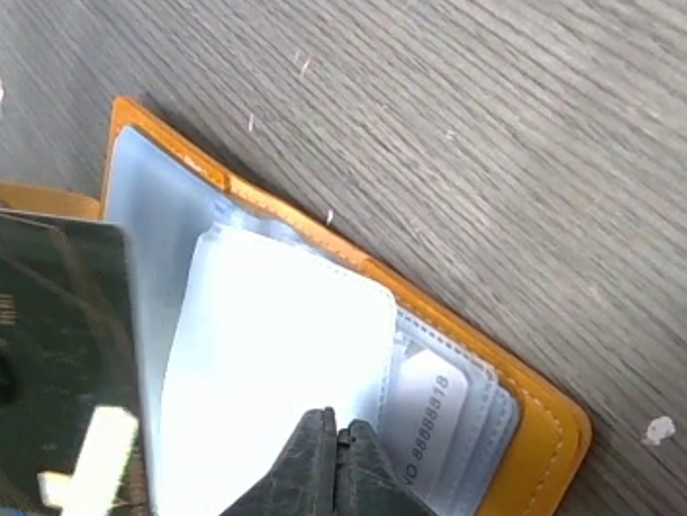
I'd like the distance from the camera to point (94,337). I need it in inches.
6.8 inches
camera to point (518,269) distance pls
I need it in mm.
129 millimetres
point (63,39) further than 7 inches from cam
yep
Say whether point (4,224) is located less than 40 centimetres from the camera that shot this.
yep
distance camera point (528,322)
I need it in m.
0.128 metres
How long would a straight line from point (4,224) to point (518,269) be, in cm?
11.0 centimetres
